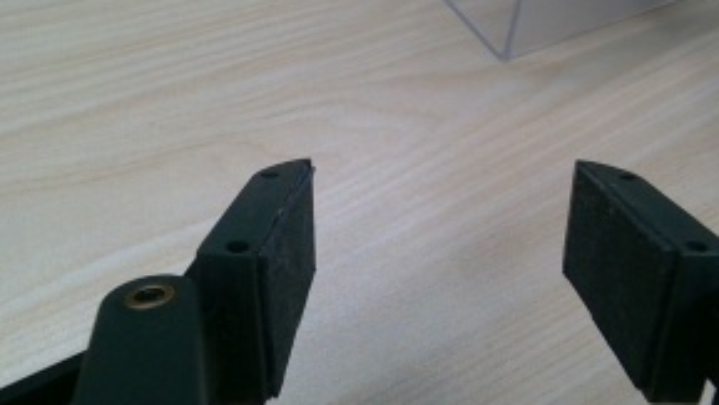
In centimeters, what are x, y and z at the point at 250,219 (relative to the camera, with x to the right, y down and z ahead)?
(-1.7, 0.3, 8.6)

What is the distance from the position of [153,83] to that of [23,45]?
0.05 m

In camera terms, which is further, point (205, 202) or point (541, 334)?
point (205, 202)

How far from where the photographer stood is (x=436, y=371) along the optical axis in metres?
0.14

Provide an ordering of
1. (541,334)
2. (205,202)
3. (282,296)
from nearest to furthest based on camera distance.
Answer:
(282,296) < (541,334) < (205,202)

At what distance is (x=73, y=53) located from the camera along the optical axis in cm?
20.9

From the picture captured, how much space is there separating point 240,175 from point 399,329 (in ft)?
0.24

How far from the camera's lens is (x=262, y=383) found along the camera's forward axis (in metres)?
0.08

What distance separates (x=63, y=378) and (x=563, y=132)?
16.5 cm

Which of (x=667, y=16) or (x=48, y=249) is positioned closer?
(x=48, y=249)

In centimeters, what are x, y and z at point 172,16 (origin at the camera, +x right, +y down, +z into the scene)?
(-7.3, -7.4, 22.2)

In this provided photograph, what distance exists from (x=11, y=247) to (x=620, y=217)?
0.16 meters

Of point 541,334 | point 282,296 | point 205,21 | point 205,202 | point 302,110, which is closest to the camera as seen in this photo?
point 282,296

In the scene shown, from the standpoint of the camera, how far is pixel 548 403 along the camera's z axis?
0.443 feet

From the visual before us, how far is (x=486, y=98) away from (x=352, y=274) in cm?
8.6

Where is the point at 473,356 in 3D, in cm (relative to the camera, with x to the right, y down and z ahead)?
(3.1, 4.1, 14.2)

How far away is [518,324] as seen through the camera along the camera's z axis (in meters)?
0.15

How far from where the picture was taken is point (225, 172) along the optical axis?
178 mm

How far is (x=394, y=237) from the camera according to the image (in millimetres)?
163

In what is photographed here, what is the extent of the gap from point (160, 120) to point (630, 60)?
0.585ft

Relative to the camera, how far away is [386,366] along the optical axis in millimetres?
142

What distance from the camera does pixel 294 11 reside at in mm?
223

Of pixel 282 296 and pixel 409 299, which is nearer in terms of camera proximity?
pixel 282 296
